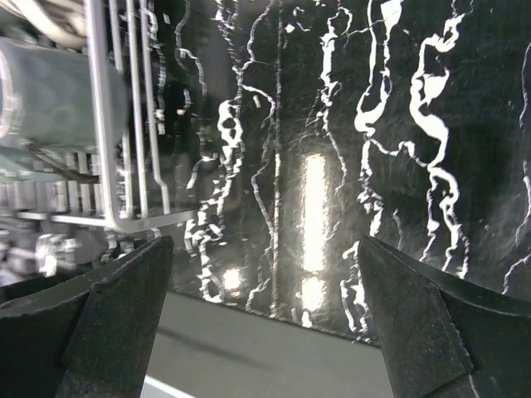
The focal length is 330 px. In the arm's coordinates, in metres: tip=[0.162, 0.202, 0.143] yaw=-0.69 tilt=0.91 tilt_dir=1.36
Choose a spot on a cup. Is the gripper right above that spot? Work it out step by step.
Cup: at (57, 94)
Where the gripper would land: (350, 212)
Offset right in the picture ≈ -0.197 m
Offset up in the picture ≈ 0.096 m
Picture right, in the arm's axes = (cos(yaw), sin(yaw)) = (cos(-0.69), sin(-0.69)) = (0.771, -0.637)
Picture up, in the arm's axes = (-sin(yaw), cos(yaw)) = (0.637, 0.771)
Move = offset right × picture right + offset up × picture up = -0.197 × (0.771, -0.637) + 0.096 × (0.637, 0.771) = (-0.091, 0.200) m
Goal = tip + move = (0.162, 0.202) + (-0.091, 0.200) = (0.071, 0.402) m
Length of the move = √((-0.091)² + 0.200²) = 0.220 m
Lined up (within 0.02 m)? 0.220 ≥ 0.02, so no
